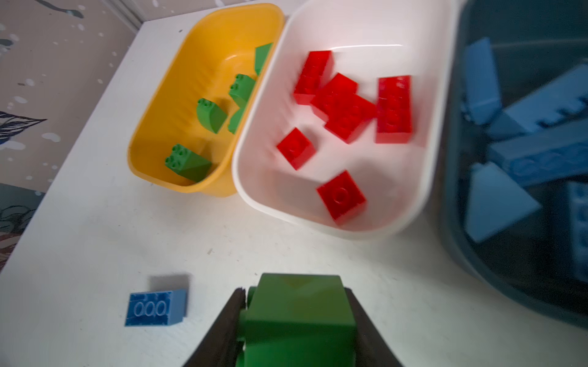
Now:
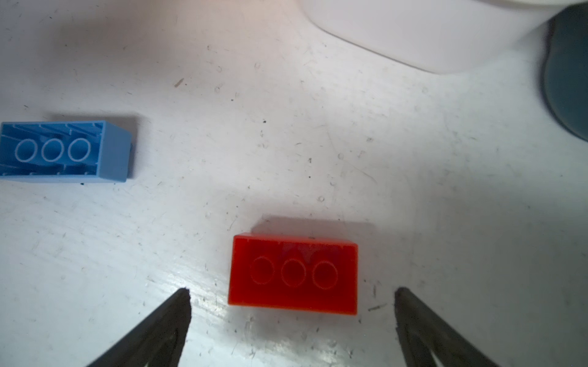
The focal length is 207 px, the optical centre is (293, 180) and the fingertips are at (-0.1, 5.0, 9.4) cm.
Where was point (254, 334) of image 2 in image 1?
out of view
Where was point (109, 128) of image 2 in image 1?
[174, 292]
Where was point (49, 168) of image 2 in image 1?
[148, 319]
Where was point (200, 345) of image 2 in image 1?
out of view
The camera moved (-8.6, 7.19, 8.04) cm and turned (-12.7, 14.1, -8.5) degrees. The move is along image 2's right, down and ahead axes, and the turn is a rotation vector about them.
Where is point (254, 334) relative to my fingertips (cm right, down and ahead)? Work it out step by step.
Same point in image 1: out of view, so can't triangulate
Estimated depth ≈ 12.1 cm
Right of the camera ≈ -2.3 cm
Down from the camera ≈ 8.5 cm
Offset = (right, down, depth) − fingertips = (-2.3, 8.5, 12.1) − (-0.1, 5.0, 9.4) = (-2.2, 3.5, 2.7) cm
If I closed now, would that point be between the fingertips? no
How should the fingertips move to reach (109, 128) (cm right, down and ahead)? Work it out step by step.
Same point in image 1: (174, 292)
Lens distortion: small, but non-square pixels can throw off triangulation
Estimated depth ≈ 11.9 cm
Right of the camera ≈ -10.7 cm
Down from the camera ≈ -2.8 cm
Offset = (right, down, depth) − fingertips = (-10.7, -2.8, 11.9) − (-0.1, 5.0, 9.4) = (-10.6, -7.8, 2.5) cm
If I closed now, would that point be between the fingertips? no
